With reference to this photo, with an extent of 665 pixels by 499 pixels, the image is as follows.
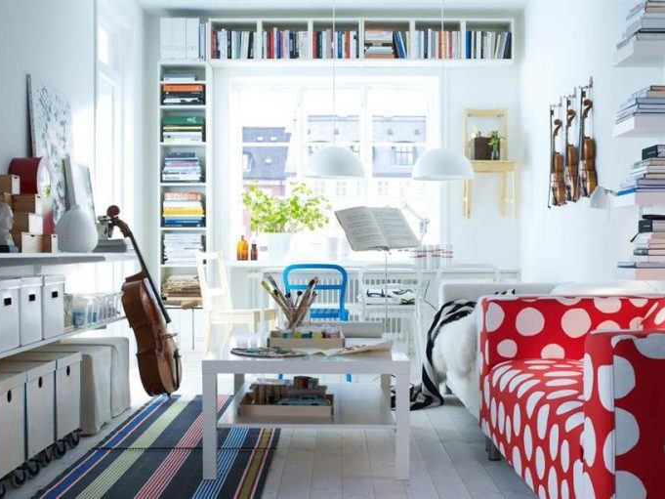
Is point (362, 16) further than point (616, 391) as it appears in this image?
Yes

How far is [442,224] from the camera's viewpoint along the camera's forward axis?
22.6ft

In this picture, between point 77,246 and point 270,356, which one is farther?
point 77,246

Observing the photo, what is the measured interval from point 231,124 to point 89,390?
12.4 feet

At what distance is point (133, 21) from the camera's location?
21.0ft

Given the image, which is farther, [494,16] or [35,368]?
[494,16]

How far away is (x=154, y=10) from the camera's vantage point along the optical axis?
6.77 metres

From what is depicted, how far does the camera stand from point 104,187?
20.1ft

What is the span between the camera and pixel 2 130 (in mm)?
3981

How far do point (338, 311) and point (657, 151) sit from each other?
263 cm

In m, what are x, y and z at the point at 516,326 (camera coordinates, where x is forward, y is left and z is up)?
(3.12, -0.70, -0.29)

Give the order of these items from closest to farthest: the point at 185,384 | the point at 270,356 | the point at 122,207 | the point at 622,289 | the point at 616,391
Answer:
the point at 616,391 < the point at 270,356 < the point at 622,289 < the point at 185,384 < the point at 122,207

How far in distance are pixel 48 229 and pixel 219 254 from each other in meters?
1.76

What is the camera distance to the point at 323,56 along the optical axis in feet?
22.0

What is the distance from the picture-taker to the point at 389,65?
22.6 feet

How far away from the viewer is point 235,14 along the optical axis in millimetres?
6848

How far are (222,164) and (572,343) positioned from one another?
4.39m

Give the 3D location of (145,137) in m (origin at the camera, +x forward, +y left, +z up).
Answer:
(6.78, 1.53, 0.92)

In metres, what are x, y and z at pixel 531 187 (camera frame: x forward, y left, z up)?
(6.44, -1.56, 0.48)

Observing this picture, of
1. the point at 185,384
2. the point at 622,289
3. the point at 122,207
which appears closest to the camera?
the point at 622,289

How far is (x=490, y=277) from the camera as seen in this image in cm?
667

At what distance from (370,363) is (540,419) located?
0.76 meters

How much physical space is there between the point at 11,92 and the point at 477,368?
2.61m
